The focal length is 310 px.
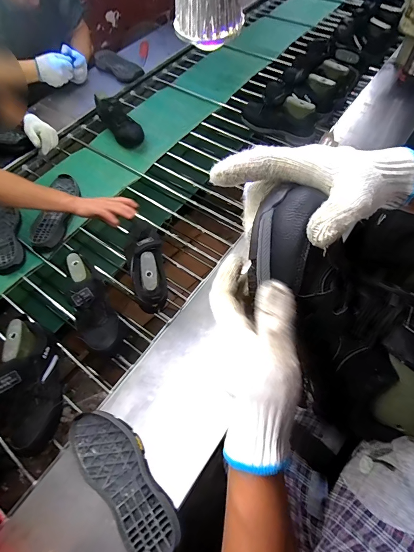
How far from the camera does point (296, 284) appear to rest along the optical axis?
0.269 m

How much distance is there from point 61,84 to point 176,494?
1.443 meters

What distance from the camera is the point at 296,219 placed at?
0.255m

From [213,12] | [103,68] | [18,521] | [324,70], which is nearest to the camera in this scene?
[213,12]

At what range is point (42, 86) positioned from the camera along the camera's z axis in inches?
50.06

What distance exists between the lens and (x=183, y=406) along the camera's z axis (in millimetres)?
665

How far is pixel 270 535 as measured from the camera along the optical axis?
0.246m

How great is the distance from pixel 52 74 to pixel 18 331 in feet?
3.442

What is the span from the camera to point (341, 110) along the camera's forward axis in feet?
3.877

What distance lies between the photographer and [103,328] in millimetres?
715

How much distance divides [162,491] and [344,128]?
1218 millimetres

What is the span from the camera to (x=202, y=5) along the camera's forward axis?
189 mm

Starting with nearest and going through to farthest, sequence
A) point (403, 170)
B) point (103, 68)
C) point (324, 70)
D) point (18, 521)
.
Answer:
point (403, 170)
point (18, 521)
point (324, 70)
point (103, 68)

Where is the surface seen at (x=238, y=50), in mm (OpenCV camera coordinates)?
(151, -1071, 1471)

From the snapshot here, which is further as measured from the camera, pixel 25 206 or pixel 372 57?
pixel 372 57

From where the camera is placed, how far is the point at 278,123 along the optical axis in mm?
1089

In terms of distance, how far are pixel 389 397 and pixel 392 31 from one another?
1630 millimetres

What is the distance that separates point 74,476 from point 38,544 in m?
0.121

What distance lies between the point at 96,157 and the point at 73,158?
3.31 inches

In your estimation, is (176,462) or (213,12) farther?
(176,462)

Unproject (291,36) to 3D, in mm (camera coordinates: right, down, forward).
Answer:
(420, -1194, 1551)

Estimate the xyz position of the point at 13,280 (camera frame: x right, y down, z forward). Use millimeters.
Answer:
(-542, 14, 861)

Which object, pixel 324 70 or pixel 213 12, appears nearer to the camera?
pixel 213 12
